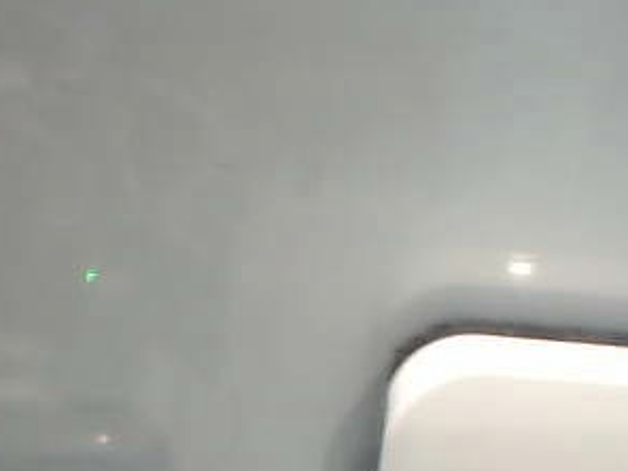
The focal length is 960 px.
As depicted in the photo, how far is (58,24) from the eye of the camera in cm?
15.2

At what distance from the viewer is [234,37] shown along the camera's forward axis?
0.151 m

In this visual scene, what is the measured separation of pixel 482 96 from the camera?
0.496ft

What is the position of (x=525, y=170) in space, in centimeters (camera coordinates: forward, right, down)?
(15.5, 3.4, -1.1)

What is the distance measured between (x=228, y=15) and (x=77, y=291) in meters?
0.053

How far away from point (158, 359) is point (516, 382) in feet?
0.211

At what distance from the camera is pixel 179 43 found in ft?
0.497

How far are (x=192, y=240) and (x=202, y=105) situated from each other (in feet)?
0.075

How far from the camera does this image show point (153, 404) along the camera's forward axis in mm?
176

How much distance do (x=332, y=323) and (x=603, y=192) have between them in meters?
0.051

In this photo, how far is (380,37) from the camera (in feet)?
0.489

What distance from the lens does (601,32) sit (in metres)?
0.147

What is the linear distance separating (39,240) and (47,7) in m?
0.037

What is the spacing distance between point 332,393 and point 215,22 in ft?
0.218

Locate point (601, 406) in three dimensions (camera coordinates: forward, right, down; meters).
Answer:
(0.146, 0.045, 0.027)

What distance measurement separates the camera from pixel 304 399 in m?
0.174

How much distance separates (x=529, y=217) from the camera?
0.519ft

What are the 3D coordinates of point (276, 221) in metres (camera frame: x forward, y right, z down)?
(0.161, -0.006, -0.002)
